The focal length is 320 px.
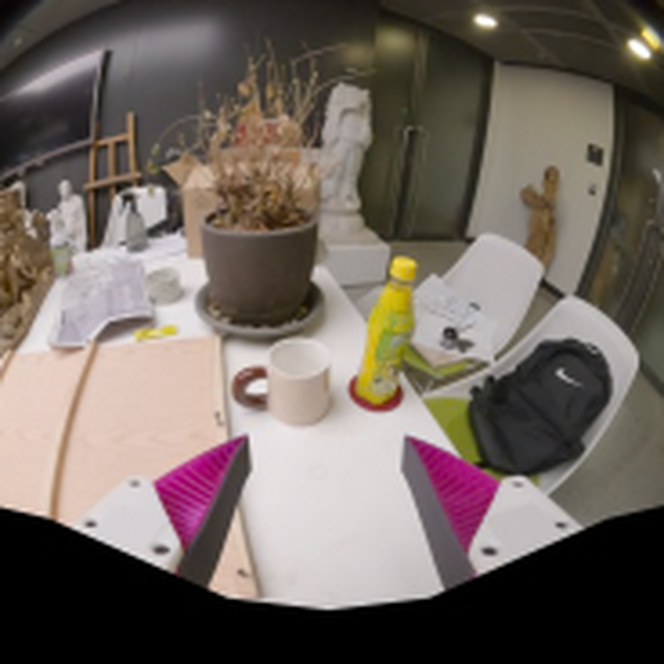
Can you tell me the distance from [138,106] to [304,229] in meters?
2.34

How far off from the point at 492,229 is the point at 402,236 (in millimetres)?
1249

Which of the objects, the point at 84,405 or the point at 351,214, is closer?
the point at 84,405

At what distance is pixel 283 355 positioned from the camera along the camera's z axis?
1.473 ft

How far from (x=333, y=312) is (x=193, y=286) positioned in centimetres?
35.7

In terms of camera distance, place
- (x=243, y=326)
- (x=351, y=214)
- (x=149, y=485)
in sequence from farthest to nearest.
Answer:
(x=351, y=214) → (x=243, y=326) → (x=149, y=485)

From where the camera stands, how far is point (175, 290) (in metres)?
0.66

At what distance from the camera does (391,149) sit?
2786 millimetres

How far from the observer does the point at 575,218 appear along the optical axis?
7.738 feet

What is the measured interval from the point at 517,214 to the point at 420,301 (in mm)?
2808

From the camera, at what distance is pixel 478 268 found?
126.1cm

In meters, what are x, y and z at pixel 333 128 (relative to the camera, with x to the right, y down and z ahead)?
(0.016, -1.450, 1.913)

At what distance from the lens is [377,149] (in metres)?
2.74

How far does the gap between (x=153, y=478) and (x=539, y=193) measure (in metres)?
3.86

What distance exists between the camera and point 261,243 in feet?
1.59

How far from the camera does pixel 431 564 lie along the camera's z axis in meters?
0.28

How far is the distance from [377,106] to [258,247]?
2.88 metres

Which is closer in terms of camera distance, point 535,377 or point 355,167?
point 535,377

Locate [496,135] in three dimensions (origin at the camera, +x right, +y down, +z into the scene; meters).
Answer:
(2.033, -2.398, 2.911)

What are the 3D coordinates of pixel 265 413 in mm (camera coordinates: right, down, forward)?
(-98, 120, 449)

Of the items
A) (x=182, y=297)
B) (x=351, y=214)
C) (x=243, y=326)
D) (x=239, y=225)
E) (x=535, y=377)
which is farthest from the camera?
(x=351, y=214)

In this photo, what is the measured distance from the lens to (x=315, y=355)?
45.6 centimetres

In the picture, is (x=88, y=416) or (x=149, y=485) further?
(x=88, y=416)
